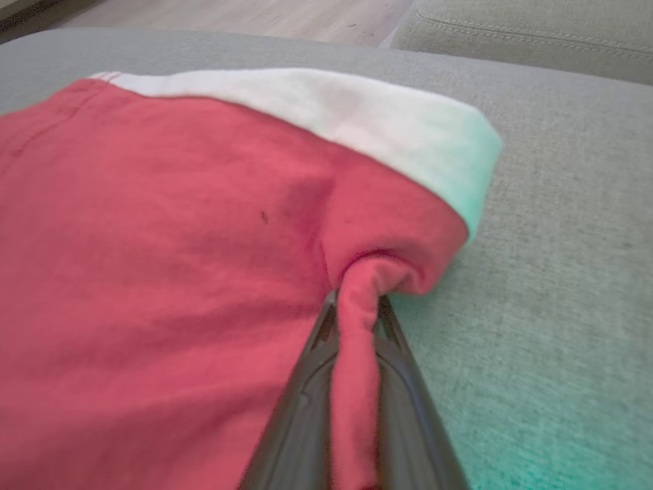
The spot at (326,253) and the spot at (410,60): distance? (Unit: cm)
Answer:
about 18.3 centimetres
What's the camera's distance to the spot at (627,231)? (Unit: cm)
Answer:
about 10.9 centimetres
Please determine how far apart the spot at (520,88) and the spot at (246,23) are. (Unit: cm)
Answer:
about 143.0 centimetres
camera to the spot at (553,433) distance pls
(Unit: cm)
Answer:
about 7.5 centimetres
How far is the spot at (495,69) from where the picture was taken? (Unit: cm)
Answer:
about 20.6 centimetres
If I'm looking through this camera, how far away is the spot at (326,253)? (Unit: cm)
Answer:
about 10.3 centimetres
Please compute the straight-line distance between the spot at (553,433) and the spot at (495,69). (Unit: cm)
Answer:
about 20.8 centimetres
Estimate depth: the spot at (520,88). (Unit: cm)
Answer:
about 18.5 centimetres
